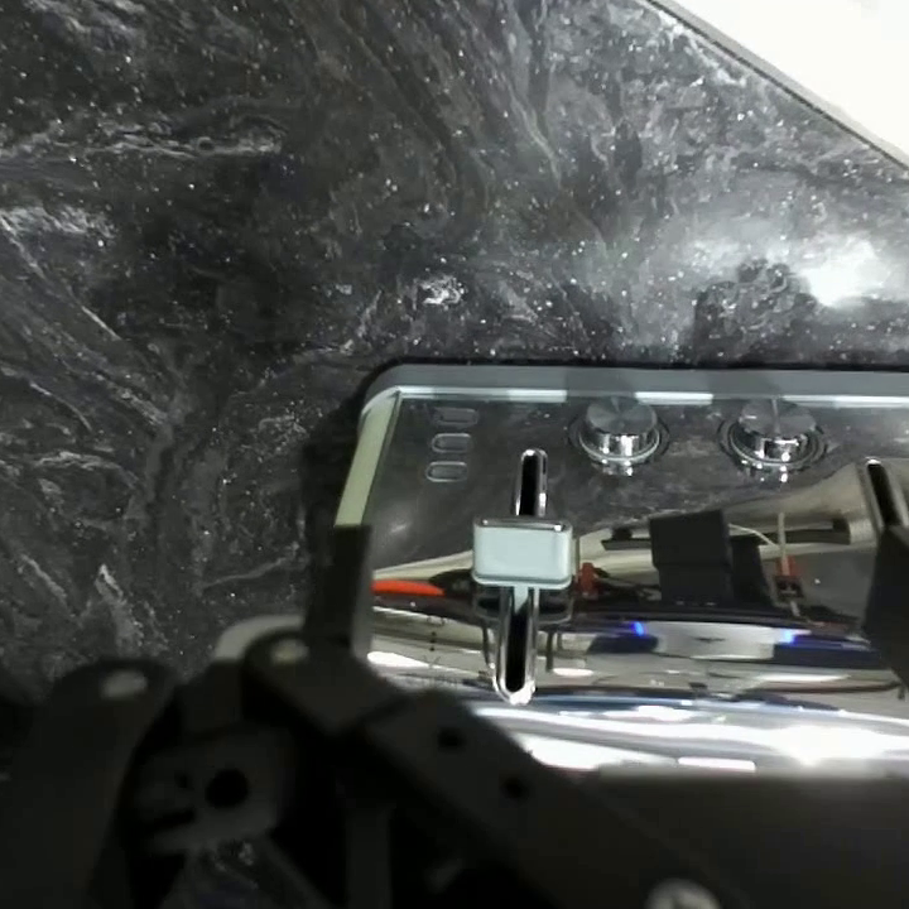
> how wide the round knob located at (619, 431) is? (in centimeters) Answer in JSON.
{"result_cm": 3.2}
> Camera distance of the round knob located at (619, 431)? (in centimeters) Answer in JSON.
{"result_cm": 34.9}
